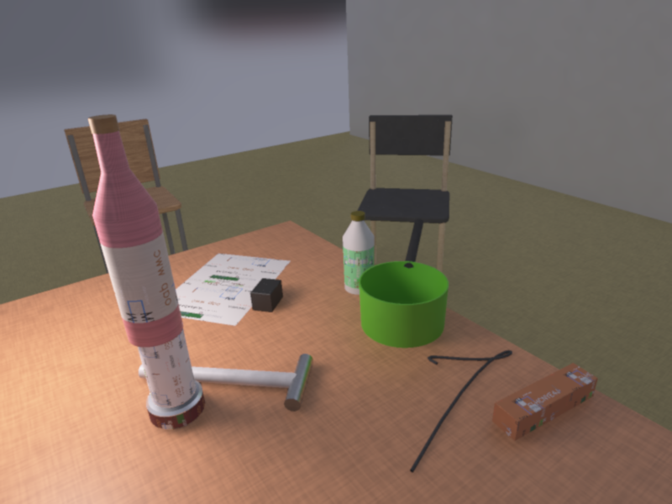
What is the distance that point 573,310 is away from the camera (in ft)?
7.399

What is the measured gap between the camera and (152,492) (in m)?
0.619

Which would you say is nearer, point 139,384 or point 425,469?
point 425,469

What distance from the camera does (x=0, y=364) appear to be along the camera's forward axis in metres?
0.876

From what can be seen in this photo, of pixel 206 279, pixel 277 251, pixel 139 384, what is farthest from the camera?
pixel 277 251

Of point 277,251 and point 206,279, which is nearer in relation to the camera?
point 206,279

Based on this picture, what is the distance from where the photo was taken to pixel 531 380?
78.0 cm

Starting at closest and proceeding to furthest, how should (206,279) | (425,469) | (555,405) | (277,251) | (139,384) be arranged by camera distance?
(425,469) < (555,405) < (139,384) < (206,279) < (277,251)

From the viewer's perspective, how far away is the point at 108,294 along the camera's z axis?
1.097 metres

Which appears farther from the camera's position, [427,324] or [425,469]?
[427,324]

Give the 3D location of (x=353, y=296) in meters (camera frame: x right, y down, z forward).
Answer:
(0.038, 0.099, 1.041)

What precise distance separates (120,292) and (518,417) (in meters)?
0.566

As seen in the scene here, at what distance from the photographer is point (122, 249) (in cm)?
57.9

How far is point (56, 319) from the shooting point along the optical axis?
1.009m

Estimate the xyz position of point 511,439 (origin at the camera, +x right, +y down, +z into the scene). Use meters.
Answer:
(0.250, 0.267, 0.671)

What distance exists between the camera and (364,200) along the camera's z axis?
2422 millimetres

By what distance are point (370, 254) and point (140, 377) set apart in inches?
19.93

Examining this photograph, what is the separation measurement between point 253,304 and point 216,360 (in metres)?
0.170

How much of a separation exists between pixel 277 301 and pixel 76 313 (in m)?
0.441

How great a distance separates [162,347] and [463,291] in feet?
6.615

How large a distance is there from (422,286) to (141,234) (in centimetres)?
58.7

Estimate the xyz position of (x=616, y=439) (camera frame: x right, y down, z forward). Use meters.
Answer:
(0.395, 0.264, 0.664)

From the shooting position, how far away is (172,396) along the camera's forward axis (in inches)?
27.37
